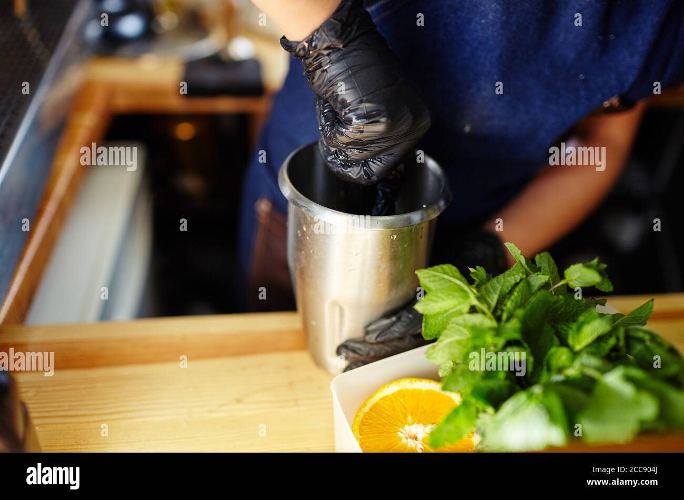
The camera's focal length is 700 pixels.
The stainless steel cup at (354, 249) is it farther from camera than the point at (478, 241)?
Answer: No
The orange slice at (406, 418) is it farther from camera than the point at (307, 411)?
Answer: No
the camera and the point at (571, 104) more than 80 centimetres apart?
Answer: No
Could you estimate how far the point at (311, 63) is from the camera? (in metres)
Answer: 0.45 metres
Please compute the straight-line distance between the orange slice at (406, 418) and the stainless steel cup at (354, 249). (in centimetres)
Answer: 11 centimetres
